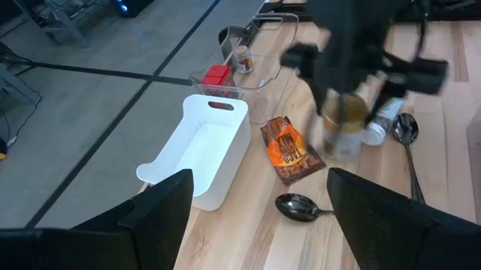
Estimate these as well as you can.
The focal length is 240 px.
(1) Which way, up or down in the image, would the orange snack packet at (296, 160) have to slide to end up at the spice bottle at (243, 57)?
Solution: up
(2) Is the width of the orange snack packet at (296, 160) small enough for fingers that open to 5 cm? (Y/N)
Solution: N
